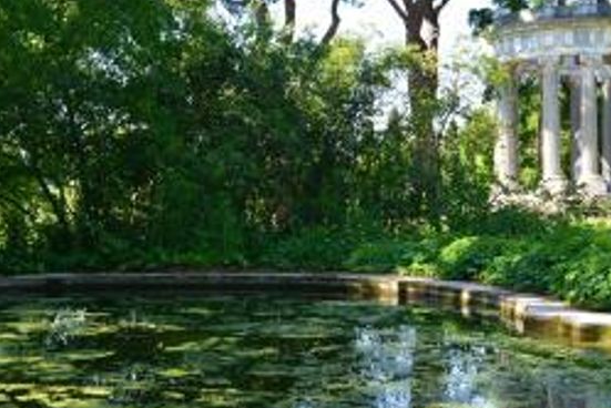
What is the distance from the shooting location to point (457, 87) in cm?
1938

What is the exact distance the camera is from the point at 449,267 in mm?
13325

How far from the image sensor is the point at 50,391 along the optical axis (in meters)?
6.51

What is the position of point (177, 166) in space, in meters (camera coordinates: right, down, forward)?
(-1.92, -0.56, 16.23)

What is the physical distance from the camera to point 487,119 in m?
23.7

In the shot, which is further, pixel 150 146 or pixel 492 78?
pixel 492 78

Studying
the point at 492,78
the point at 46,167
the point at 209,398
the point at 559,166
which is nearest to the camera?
the point at 209,398

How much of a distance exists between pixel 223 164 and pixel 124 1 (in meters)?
4.22

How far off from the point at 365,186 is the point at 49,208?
17.0ft

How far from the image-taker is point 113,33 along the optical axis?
48.9ft

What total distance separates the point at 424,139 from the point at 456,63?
1.84 m

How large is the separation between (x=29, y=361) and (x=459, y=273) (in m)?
6.64

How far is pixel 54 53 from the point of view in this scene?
15.5 meters

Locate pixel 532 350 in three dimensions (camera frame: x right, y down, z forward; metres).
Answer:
(1.71, 1.11, 8.39)

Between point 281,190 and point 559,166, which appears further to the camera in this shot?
point 559,166

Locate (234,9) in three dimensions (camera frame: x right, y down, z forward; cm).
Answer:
(-149, -408, 2266)

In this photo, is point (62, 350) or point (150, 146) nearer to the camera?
point (62, 350)

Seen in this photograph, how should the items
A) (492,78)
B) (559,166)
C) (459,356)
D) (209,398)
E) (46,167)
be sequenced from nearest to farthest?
(209,398)
(459,356)
(46,167)
(492,78)
(559,166)

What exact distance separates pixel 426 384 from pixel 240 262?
9463 millimetres

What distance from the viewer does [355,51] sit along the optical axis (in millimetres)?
18306

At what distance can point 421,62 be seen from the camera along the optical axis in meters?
19.1

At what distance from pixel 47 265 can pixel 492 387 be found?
33.5 feet

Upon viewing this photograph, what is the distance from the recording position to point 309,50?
17925 mm
